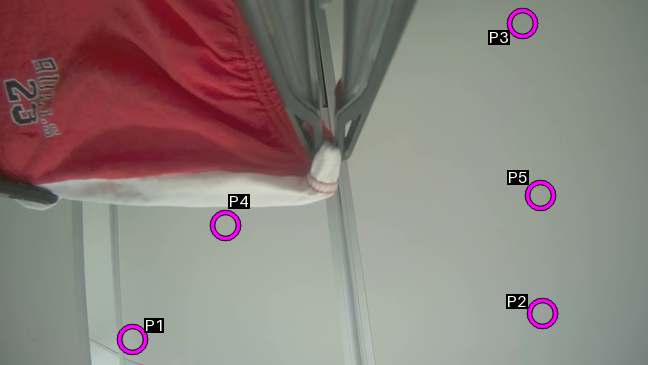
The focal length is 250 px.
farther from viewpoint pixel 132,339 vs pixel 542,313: Pixel 132,339.
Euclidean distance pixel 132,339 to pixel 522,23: 141 cm.
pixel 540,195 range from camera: 40 cm.
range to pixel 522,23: 42 cm.
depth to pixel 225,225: 71 cm.
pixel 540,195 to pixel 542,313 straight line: 19 cm.
